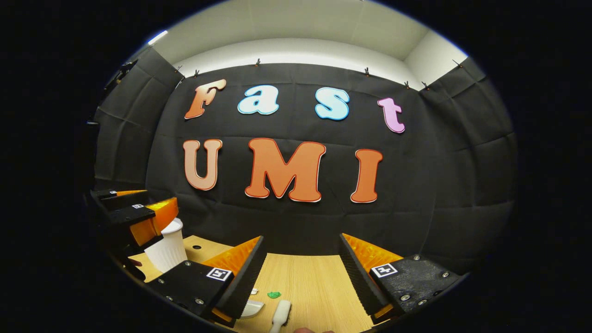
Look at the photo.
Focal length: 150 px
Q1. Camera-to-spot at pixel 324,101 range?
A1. 71.2 cm

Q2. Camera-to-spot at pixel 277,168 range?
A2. 66.1 cm

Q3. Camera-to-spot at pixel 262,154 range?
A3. 65.7 cm

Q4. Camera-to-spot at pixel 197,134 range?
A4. 67.3 cm

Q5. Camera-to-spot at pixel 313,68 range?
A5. 73.7 cm

